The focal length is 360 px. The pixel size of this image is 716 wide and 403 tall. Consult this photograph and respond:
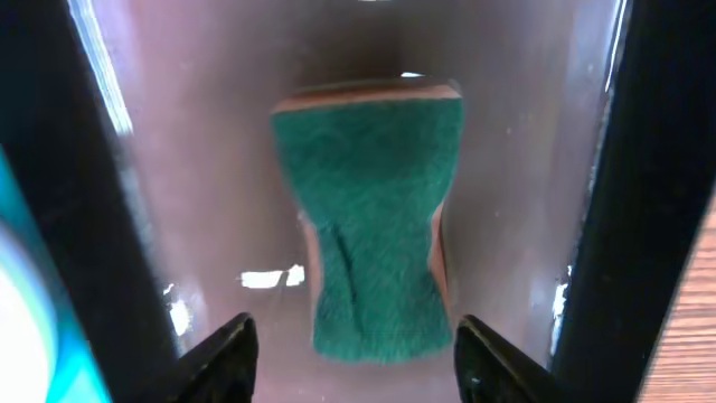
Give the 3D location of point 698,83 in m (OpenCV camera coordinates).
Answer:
(0.092, -0.031, 0.097)

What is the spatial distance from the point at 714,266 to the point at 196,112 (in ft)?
0.71

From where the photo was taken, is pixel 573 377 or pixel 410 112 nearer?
pixel 410 112

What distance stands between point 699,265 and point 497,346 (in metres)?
0.14

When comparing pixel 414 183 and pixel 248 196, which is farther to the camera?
pixel 248 196

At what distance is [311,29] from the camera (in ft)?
0.37

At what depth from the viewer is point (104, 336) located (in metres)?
0.13

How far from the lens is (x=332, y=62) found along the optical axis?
11.5 cm

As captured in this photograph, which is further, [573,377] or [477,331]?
[573,377]

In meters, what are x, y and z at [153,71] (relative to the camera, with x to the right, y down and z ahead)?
(-0.064, -0.041, 0.116)

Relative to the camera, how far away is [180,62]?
11.5 centimetres

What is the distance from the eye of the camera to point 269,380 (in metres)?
0.17

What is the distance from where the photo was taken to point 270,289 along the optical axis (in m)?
0.15

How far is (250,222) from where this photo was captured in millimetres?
138

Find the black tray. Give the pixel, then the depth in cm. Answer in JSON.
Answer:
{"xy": [191, 147], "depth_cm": 12.6}

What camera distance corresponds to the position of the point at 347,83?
118 mm

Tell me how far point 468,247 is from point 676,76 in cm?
8.3

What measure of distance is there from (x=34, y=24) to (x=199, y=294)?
0.345 ft
